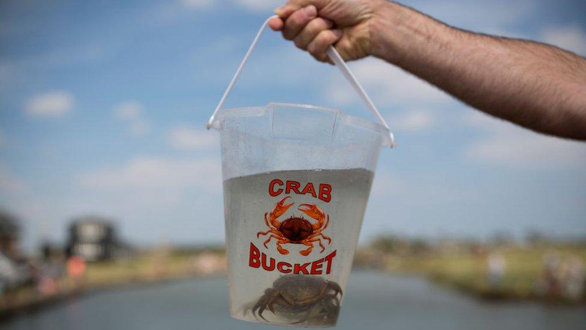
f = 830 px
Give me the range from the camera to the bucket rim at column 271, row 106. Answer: 991 mm
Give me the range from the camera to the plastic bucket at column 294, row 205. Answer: 962 mm
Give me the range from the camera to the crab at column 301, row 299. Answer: 967 mm
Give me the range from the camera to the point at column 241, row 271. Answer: 999 mm
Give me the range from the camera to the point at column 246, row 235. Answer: 986 mm
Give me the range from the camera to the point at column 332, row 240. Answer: 983 mm
